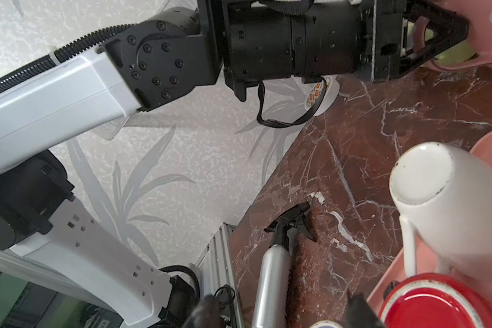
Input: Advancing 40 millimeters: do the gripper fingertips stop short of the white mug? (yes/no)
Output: Yes
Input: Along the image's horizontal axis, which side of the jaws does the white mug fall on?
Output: Right
